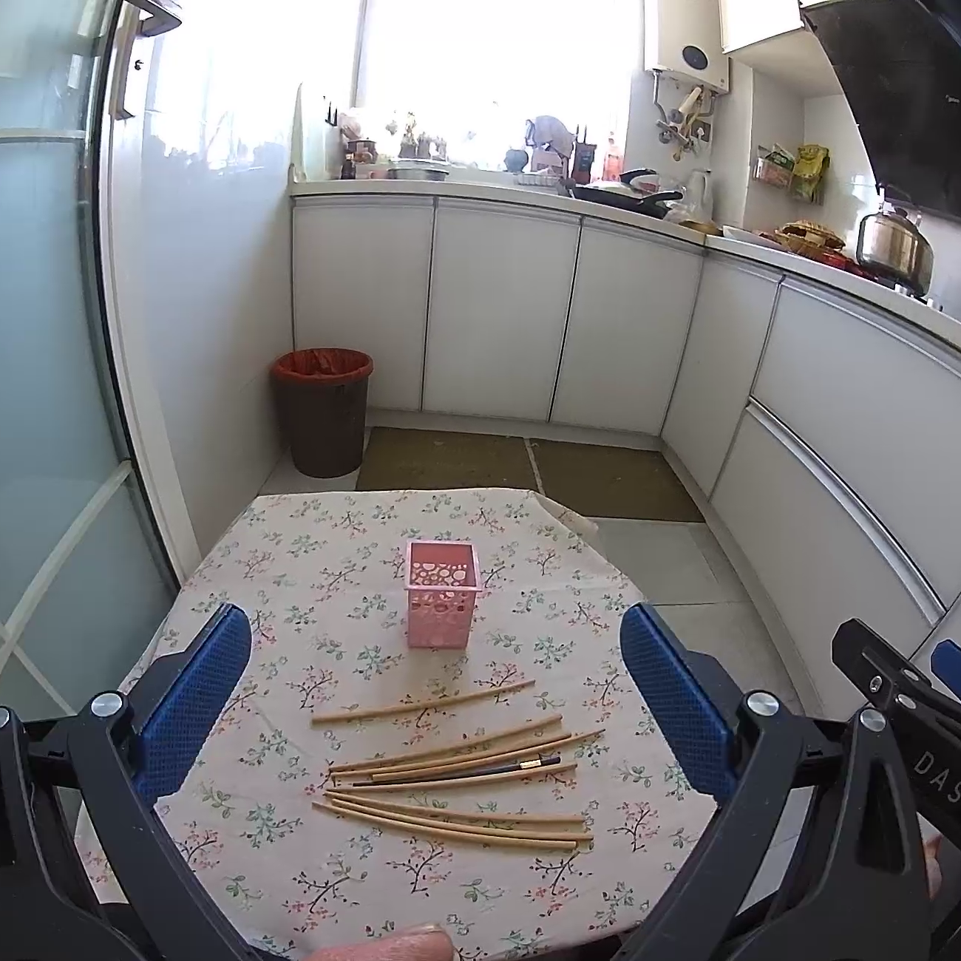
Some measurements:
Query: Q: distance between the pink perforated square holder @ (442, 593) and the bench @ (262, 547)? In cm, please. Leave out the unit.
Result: 30.0
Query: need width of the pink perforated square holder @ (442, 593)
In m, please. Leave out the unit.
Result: 0.071
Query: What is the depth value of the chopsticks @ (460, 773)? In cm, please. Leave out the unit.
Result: 36.5
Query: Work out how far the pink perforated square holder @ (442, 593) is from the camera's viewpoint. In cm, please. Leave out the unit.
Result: 44.6
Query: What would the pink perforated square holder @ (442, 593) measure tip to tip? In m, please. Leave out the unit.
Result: 0.122
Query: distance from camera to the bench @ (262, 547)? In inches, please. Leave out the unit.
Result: 23.9
